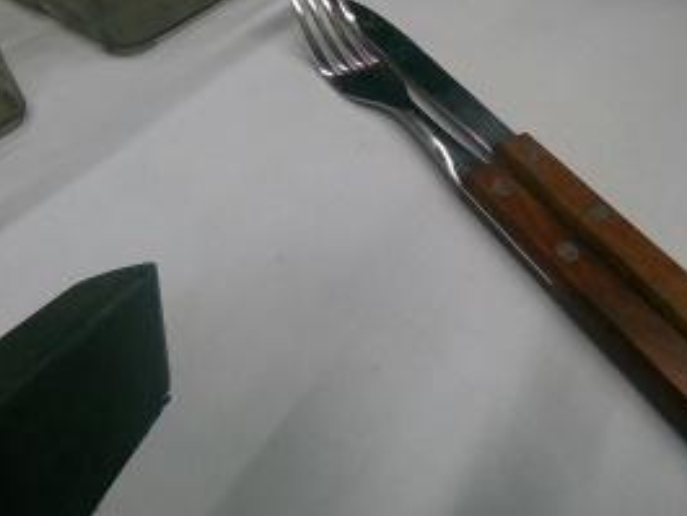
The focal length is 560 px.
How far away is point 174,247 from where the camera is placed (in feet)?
0.507

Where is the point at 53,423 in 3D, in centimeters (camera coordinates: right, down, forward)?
(-3.2, 1.8, 6.4)

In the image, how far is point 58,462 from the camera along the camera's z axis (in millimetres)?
65

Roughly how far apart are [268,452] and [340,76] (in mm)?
131

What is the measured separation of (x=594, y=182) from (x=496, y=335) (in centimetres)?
7.0

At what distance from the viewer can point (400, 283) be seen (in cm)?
15.0

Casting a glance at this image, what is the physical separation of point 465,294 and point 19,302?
0.366 ft

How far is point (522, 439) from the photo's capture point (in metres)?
0.125

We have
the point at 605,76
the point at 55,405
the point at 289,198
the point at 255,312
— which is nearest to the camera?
the point at 55,405

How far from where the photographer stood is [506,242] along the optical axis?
159 millimetres

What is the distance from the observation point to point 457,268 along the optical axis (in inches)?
6.01

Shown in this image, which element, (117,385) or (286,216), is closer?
(117,385)

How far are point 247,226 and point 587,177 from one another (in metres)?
0.108

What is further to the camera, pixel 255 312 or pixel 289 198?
pixel 289 198

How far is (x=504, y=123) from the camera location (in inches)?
7.50

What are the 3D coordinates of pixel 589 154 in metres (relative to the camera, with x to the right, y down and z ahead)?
(0.083, -0.035, 0.182)

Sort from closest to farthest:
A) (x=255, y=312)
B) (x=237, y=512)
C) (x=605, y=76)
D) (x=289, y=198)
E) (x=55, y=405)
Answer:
(x=55, y=405) → (x=237, y=512) → (x=255, y=312) → (x=289, y=198) → (x=605, y=76)

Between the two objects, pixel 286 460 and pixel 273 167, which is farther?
pixel 273 167

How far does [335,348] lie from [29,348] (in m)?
0.080

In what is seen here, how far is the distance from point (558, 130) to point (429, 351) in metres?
0.100

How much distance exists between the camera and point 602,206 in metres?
0.153

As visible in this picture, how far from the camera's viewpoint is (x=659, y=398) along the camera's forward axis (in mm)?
126

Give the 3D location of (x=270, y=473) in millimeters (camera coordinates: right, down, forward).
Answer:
(-15, 45, 120)
